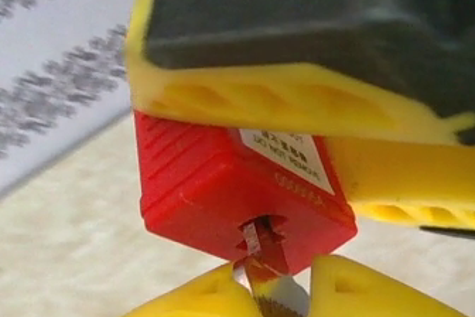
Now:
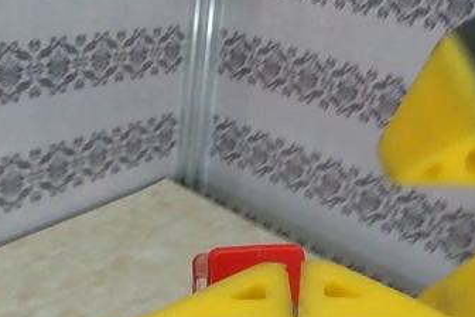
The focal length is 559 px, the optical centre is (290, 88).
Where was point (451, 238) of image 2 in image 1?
out of view
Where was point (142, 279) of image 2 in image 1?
hidden
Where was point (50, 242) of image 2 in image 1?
[95, 155]
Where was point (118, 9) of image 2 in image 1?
out of view
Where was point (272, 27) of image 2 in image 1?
out of view
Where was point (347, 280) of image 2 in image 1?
on the gripper
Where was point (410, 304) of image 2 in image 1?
on the gripper
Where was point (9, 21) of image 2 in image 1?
out of view
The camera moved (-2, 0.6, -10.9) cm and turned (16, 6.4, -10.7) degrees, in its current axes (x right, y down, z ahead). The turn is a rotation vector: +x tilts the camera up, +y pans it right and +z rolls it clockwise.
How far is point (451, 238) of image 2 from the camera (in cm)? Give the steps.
Match in image 1: out of view, so can't triangulate
Estimated depth ≈ 66.2 cm
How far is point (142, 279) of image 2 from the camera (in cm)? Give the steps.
Match in image 1: hidden, so can't triangulate
Estimated depth ≈ 61.4 cm
